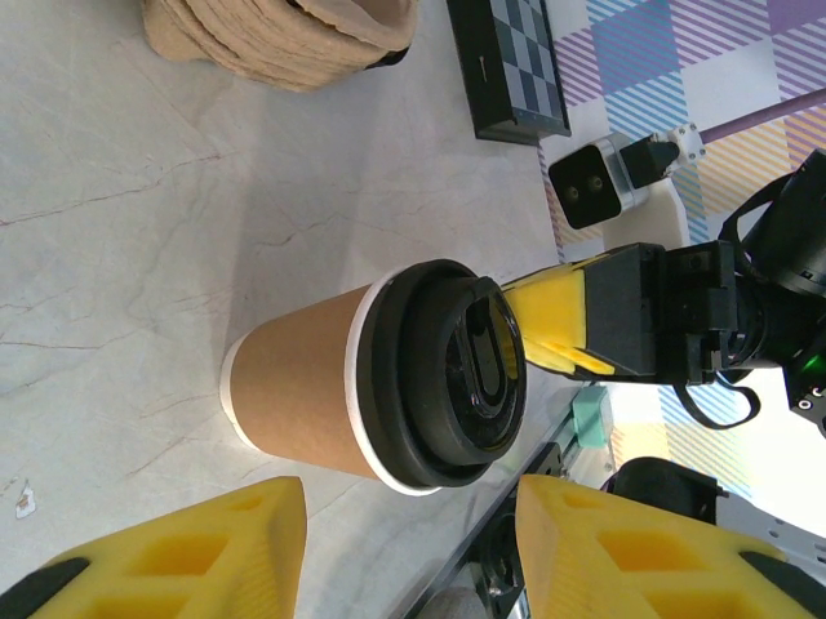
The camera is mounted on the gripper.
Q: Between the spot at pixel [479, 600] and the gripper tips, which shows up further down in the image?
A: The spot at pixel [479, 600] is further down in the image.
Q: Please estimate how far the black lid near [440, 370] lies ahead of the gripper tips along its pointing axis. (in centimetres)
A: Estimated 7.2 cm.
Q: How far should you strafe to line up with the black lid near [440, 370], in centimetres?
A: It's 1.1 cm right.
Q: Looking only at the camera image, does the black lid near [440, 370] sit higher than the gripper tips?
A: Yes.
